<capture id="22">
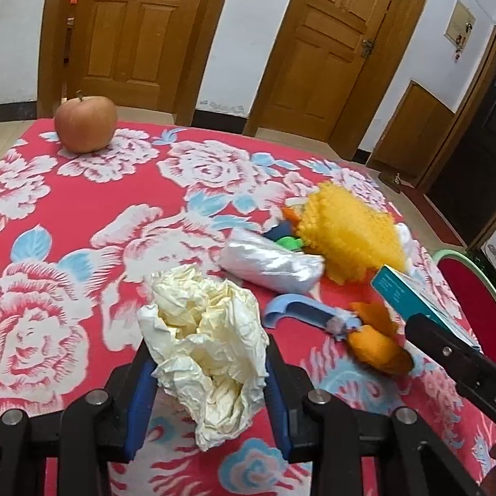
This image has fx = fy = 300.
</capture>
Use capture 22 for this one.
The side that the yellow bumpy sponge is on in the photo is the right.
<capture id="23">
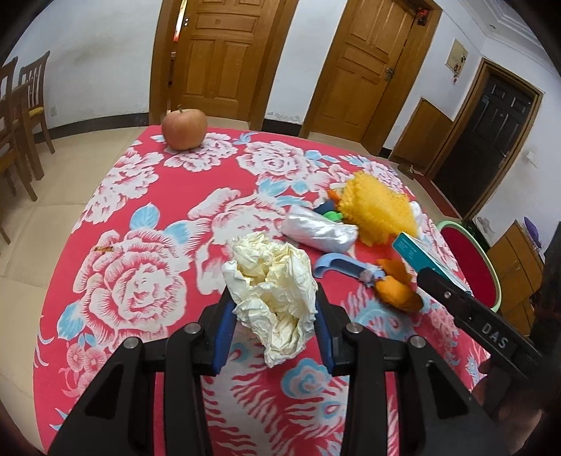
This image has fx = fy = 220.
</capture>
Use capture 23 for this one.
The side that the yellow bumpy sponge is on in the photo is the right.
